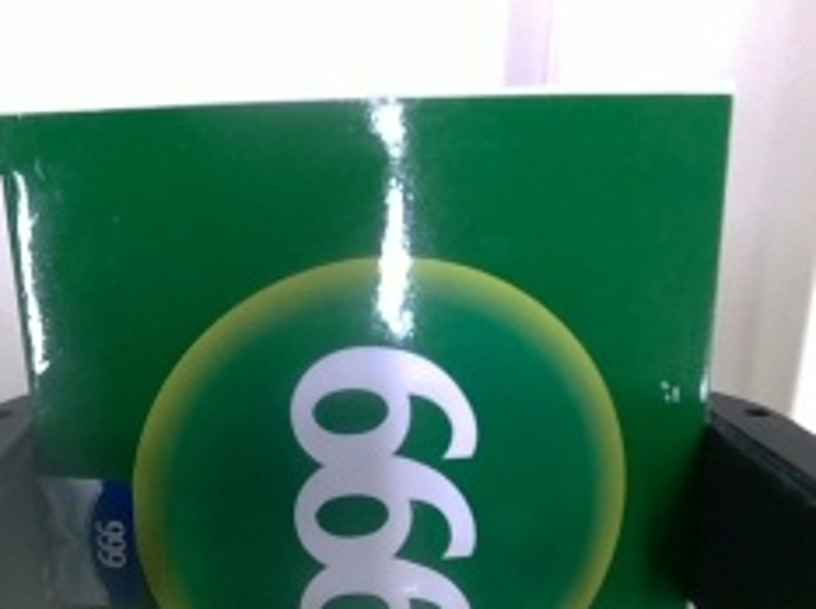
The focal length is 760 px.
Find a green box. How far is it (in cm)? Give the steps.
Location: (365, 295)
Opposite edges: (40, 449), (695, 449)
Size in the image = 695 - 40 = 655 px
Physical size ≈ 7.2 cm
Depth = focal length × physical size / size in the image = 760 × 7.2 / 655 = 8.4 cm
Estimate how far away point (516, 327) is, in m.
0.08
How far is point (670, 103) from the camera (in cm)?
7.4
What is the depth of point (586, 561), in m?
0.08
